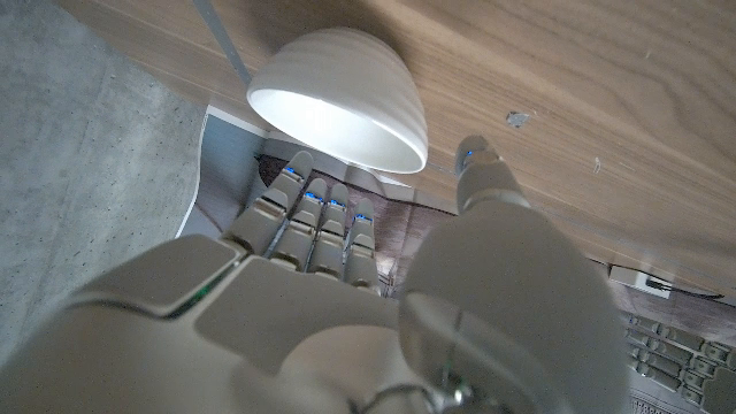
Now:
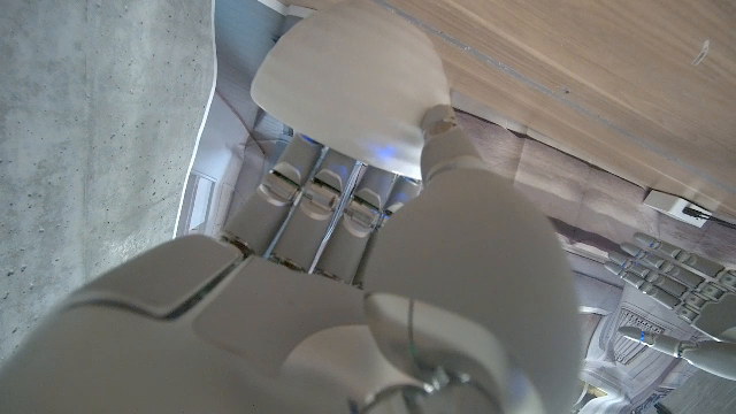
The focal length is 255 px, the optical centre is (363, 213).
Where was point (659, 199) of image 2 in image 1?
[622, 274]
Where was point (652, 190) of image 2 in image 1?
[613, 265]
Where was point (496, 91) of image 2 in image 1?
[453, 190]
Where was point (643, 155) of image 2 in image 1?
[592, 237]
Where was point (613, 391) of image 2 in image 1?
out of view
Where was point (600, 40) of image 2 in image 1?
[521, 157]
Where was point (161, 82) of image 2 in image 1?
[142, 197]
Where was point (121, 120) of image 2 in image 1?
[91, 236]
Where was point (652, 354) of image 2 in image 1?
out of view
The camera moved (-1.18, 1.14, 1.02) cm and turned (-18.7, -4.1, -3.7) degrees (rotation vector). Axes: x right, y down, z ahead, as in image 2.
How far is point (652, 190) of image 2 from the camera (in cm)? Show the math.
Same point in image 1: (613, 265)
Lens distortion: small
With the camera's turn undone = (613, 265) rotated by (18.7, 4.1, 3.7) degrees = (643, 199)
Disparity in x = 643 - 652 = -9 px, too small to triangulate
Estimated depth ≈ 76.0 cm
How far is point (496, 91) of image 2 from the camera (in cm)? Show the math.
Same point in image 1: (453, 190)
Lens distortion: small, but non-square pixels can throw off triangulation
Estimated depth ≈ 49.2 cm
